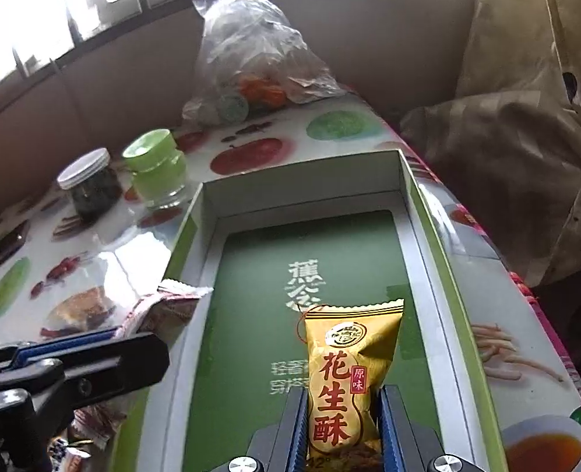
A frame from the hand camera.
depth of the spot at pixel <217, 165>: 39.0 centimetres
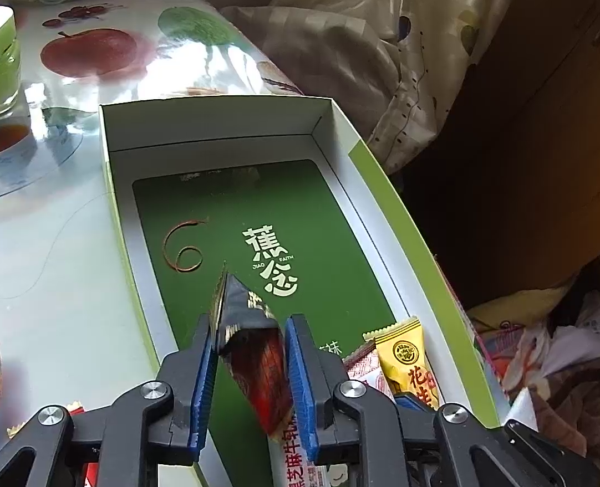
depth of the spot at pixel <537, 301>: 72.0 centimetres
